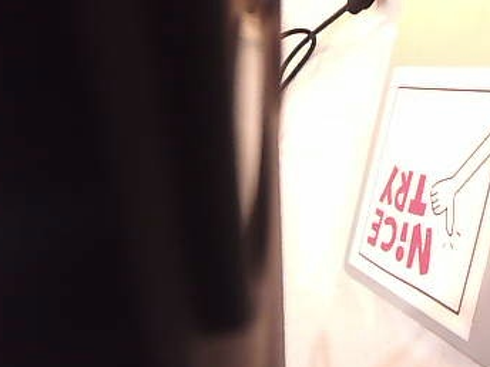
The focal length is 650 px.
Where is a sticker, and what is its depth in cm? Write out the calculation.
Position in the image: (439, 162)
Edge pixels: (406, 302), (463, 68)
Size in the image = √((463 − 406)² + (302 − 68)²) = 241 px
True size ≈ 9.1 cm
Distance = focal length × true size ÷ size in the image = 650 × 9.1 ÷ 241 = 24.5 cm
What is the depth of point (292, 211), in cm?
41.9
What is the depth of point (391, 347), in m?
0.288
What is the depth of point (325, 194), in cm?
37.9
